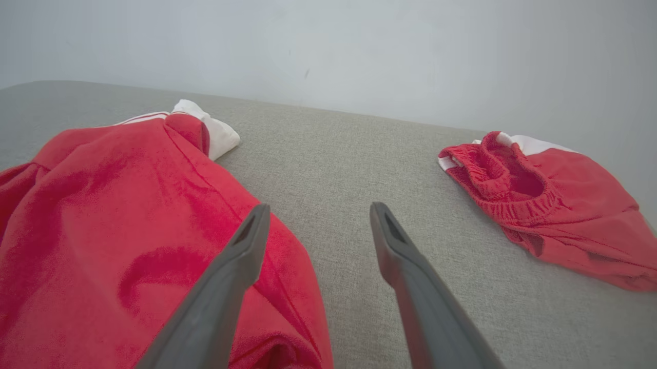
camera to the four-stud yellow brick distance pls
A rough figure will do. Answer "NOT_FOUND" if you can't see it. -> NOT_FOUND
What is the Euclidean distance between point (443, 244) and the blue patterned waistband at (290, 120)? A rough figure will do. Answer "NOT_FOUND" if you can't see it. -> NOT_FOUND
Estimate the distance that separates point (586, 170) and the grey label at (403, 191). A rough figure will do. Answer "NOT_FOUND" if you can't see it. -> NOT_FOUND
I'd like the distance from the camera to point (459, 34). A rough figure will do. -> 40 cm
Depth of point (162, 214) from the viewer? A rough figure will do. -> 18 cm
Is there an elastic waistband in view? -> Yes
